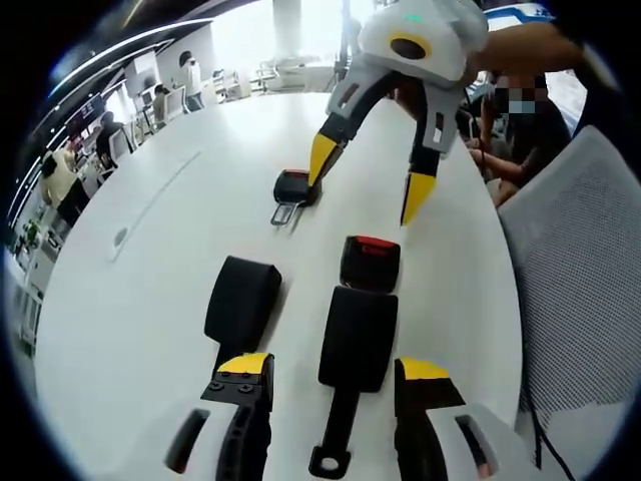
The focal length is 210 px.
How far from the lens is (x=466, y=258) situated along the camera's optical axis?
0.203m

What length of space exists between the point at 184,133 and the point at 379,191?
23.22 inches

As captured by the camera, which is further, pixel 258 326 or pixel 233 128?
pixel 233 128

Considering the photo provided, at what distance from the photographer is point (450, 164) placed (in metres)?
0.302

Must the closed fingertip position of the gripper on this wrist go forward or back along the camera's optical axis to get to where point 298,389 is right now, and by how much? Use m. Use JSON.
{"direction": "forward", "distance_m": 0.023}

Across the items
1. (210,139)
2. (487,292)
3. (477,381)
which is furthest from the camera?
(210,139)

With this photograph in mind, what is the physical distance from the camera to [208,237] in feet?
0.717

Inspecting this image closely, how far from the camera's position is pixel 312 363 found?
0.151 metres

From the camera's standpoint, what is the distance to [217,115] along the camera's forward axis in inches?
18.94

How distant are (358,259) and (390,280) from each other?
0.031m

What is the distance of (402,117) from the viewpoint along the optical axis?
414 millimetres

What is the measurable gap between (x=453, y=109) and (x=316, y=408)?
0.258 meters

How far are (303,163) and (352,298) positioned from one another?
0.226m

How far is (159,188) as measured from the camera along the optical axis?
28.6 centimetres

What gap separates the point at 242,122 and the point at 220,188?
0.913 ft

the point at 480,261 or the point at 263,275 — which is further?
the point at 480,261

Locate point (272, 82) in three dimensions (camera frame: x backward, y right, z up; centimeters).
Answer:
(-234.7, -88.2, 266.8)

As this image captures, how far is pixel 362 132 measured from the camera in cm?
35.1

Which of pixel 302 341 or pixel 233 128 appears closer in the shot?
pixel 302 341

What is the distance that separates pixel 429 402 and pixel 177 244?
28.4 cm

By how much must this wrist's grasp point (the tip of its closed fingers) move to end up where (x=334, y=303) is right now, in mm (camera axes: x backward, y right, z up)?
(-35, -1, 25)

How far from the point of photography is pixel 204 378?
0.138 meters

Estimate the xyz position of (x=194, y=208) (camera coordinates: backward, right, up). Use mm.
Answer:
(-247, -189, 67)

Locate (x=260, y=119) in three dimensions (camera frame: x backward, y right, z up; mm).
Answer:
(-412, -167, 329)

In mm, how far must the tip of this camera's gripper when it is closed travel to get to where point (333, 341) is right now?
19

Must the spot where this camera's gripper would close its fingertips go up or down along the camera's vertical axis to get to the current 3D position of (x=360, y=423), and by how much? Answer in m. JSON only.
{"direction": "down", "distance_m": 0.068}

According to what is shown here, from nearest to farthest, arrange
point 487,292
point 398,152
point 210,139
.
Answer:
point 487,292, point 398,152, point 210,139
